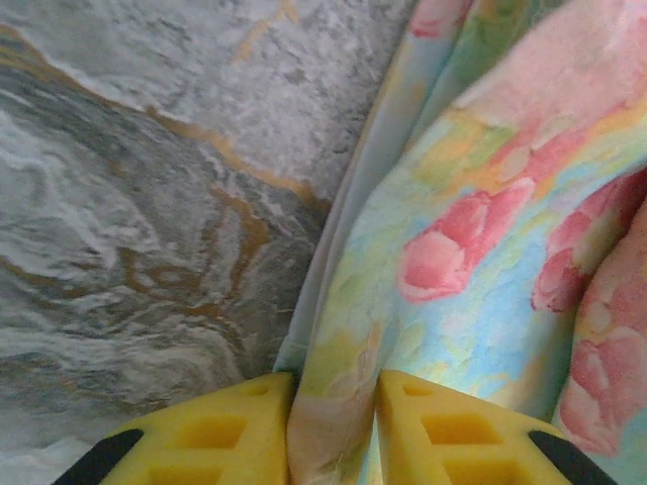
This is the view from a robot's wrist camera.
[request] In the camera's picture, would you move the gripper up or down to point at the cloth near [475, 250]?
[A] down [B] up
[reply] [B]
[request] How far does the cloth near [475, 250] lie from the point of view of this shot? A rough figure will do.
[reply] 4 inches
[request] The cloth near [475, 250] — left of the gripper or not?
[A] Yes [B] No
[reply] [B]
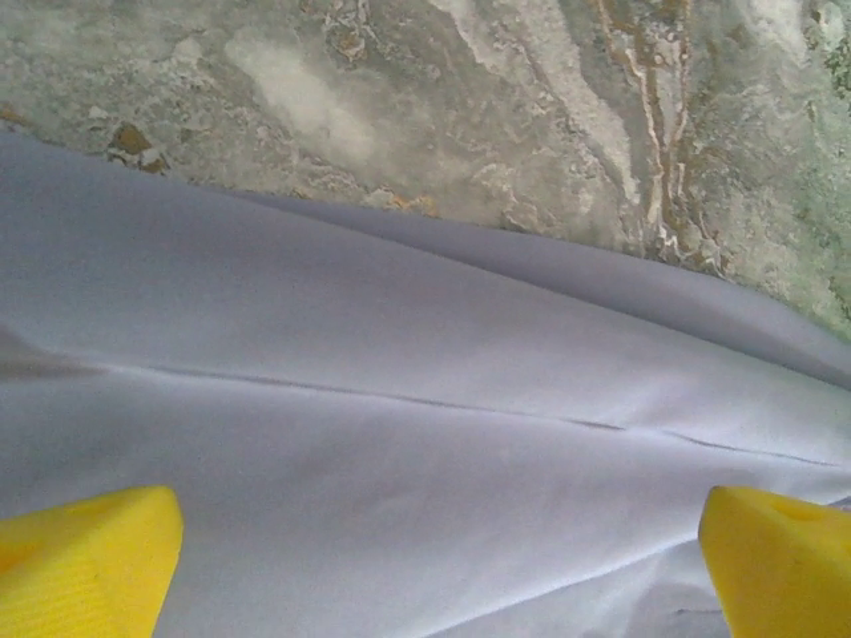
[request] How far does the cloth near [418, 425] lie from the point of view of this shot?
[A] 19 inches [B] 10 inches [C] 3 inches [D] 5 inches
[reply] [D]
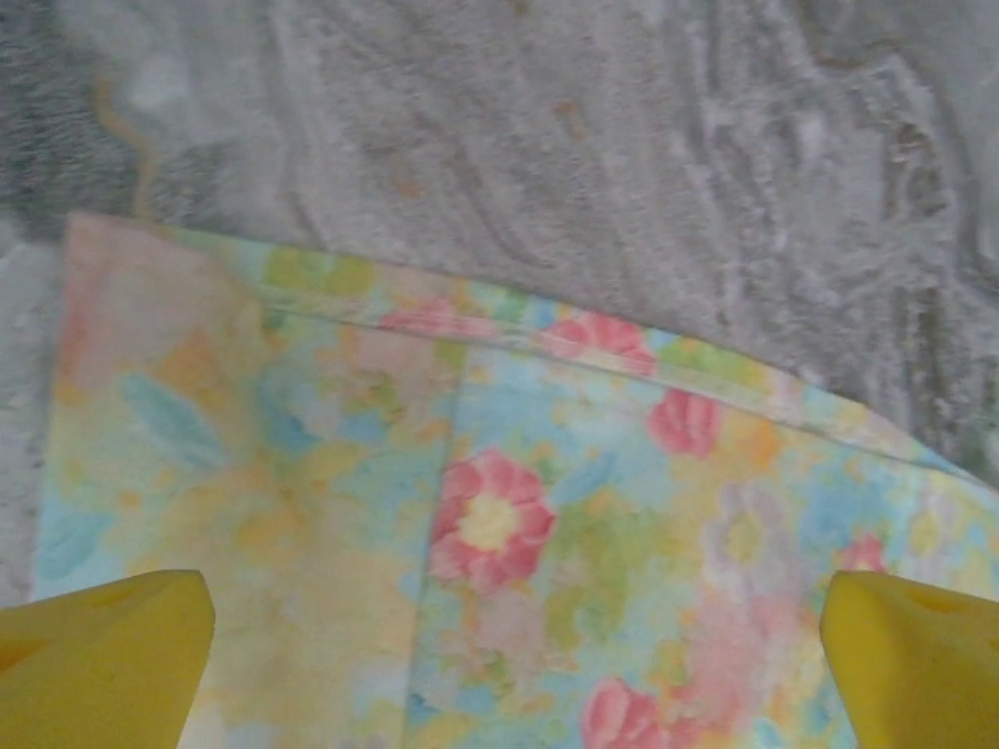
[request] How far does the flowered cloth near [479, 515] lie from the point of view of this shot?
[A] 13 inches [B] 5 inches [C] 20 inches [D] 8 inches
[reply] [D]
